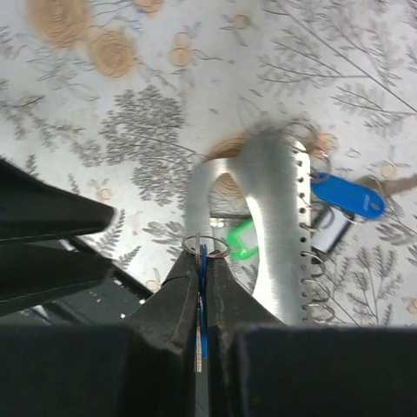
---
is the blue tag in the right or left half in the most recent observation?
Right
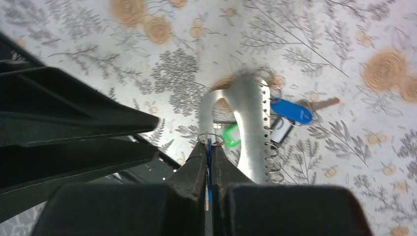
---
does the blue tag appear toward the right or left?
Right
